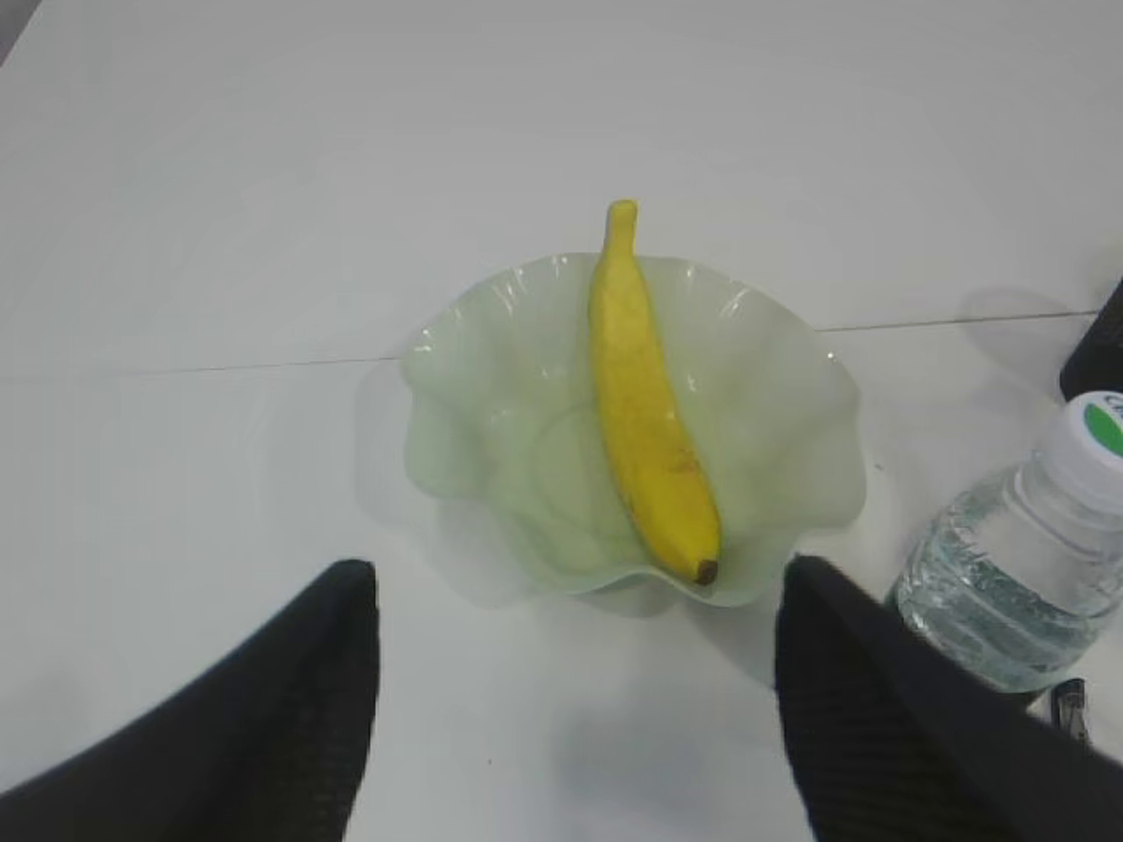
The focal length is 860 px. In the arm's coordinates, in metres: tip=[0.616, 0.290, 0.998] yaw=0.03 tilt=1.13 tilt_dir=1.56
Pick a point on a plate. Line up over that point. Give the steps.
Plate: at (772, 456)
Spot straight below the gripper: below the picture
Gap right in the picture ≈ 0.117 m
Gap up in the picture ≈ 0.215 m
Picture right, in the arm's axes = (cos(yaw), sin(yaw)) = (cos(0.03), sin(0.03)) = (1.000, 0.030)
Picture up, in the arm's axes = (-sin(yaw), cos(yaw)) = (-0.030, 1.000)
Move = gap right × picture right + gap up × picture up = 0.117 × (1.000, 0.030) + 0.215 × (-0.030, 1.000) = (0.111, 0.219) m
Target = tip + move = (0.616, 0.290) + (0.111, 0.219) = (0.727, 0.509) m
Distance to move = √(0.111² + 0.219²) = 0.246 m
Already lined up (within 0.02 m)? 0.246 ≥ 0.02, so no
